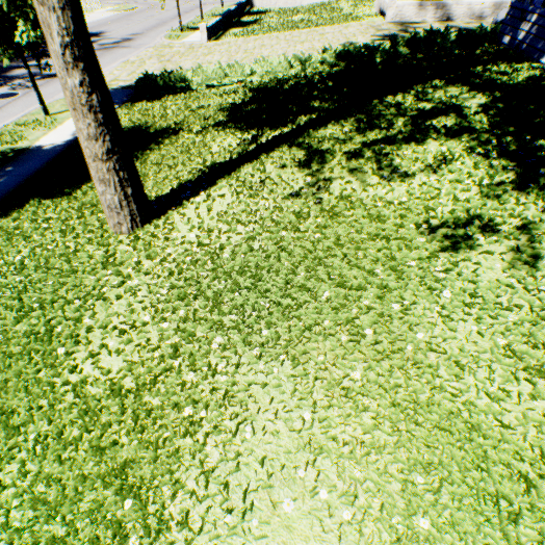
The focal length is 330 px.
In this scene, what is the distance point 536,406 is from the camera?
3.08 meters

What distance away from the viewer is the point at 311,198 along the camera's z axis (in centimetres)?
598

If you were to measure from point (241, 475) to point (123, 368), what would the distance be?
184 centimetres

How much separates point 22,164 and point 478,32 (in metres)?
16.0

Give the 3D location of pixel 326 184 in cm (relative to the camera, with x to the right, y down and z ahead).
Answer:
(96, -160, 631)

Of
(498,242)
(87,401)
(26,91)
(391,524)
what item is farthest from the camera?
(26,91)

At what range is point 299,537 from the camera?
2.49 meters

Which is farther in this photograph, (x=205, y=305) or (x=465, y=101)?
(x=465, y=101)

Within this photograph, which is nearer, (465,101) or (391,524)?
(391,524)

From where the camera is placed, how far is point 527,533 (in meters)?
2.36

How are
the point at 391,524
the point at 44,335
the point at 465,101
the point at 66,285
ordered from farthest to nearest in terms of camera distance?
1. the point at 465,101
2. the point at 66,285
3. the point at 44,335
4. the point at 391,524

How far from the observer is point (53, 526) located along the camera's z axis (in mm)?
2625

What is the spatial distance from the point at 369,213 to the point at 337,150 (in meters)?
2.62

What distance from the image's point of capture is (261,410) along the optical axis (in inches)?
129

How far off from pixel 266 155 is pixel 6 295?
18.6 ft

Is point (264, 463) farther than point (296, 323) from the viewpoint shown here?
No

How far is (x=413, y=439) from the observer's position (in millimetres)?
2944

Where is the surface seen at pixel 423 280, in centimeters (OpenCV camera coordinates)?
(188, 11, 430)

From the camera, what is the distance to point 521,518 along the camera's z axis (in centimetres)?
246

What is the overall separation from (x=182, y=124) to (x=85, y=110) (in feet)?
19.9

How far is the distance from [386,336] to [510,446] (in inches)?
54.6

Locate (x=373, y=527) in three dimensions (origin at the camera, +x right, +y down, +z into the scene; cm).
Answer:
(77, 196, 250)

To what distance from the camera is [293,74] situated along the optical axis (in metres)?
12.6
